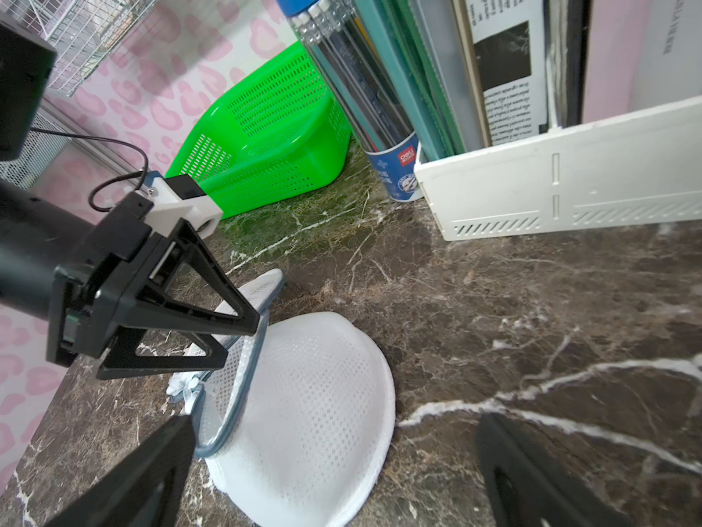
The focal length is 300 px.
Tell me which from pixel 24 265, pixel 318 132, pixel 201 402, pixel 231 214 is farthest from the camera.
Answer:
pixel 231 214

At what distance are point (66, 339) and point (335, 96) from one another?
24.7cm

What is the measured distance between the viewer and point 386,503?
20.7 cm

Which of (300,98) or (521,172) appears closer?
(521,172)

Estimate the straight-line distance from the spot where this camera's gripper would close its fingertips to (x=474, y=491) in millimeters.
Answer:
149

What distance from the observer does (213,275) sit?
0.18m

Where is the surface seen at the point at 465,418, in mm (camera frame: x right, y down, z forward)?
(78, 100, 210)

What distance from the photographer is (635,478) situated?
0.16 m

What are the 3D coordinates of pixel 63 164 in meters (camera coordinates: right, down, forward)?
(-0.701, -0.225, 0.669)

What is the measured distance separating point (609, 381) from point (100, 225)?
11.75 inches

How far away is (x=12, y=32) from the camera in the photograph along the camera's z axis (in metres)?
0.12

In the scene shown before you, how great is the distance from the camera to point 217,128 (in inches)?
23.41

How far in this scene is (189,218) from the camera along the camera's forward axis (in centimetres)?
18.1

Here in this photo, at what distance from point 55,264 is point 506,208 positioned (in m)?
0.29

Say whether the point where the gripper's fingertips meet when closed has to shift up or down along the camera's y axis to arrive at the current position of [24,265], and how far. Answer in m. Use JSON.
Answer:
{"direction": "up", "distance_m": 0.050}

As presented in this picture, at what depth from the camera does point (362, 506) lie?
0.21 metres

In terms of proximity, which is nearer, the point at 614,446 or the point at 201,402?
the point at 614,446

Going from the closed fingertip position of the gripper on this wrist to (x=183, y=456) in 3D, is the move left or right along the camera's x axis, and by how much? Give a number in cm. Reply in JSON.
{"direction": "left", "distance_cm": 4.6}

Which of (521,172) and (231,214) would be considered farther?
(231,214)

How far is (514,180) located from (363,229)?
16.9cm

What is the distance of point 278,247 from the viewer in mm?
412

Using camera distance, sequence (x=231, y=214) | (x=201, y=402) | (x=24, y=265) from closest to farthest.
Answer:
1. (x=24, y=265)
2. (x=201, y=402)
3. (x=231, y=214)

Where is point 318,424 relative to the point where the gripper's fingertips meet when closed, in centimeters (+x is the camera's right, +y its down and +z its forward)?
(-2.1, 7.0, 14.2)

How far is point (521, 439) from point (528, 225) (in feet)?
0.64

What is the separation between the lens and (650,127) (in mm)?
161

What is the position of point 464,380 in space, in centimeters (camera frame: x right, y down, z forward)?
(8.2, 7.9, 22.1)

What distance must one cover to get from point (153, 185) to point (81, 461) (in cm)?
48.3
